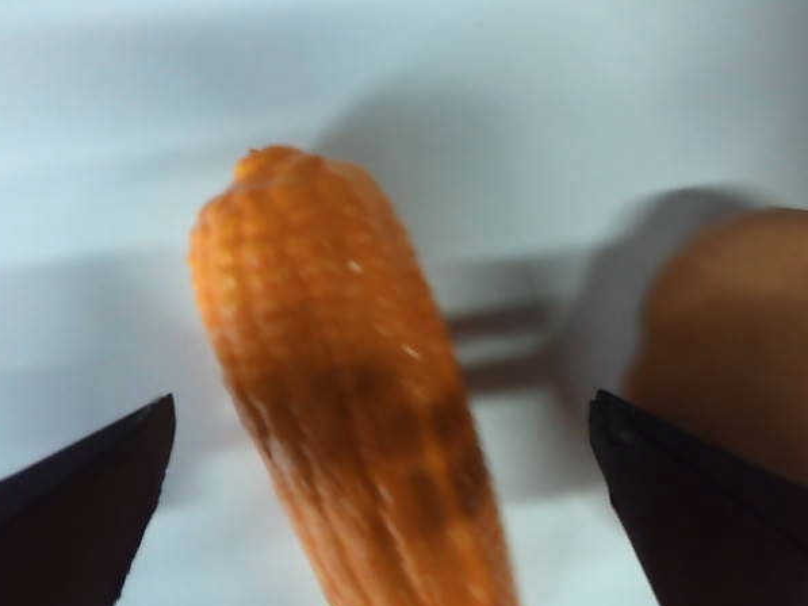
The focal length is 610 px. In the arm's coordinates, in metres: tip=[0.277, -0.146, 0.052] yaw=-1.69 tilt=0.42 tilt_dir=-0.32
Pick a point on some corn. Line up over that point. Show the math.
Corn: at (349, 398)
Going straight down, the gripper lands at: (384, 414)
Error right in the picture ~ -0.008 m
Error up in the picture ~ 0.006 m
Picture right, in the arm's axes = (cos(yaw), sin(yaw)) = (cos(-1.69), sin(-1.69)) = (-0.119, -0.993)
Picture up, in the arm's axes = (-sin(yaw), cos(yaw)) = (0.993, -0.119)
Move = error right * picture right + error up * picture up = -0.008 * (-0.119, -0.993) + 0.006 * (0.993, -0.119) = (0.007, 0.007) m
Goal = tip + move = (0.277, -0.146) + (0.007, 0.007) = (0.284, -0.139) m
Distance to move = sqrt(0.007**2 + 0.007**2) = 0.010 m
Lined up before moving (within 0.02 m)? 0.010 < 0.02, so yes
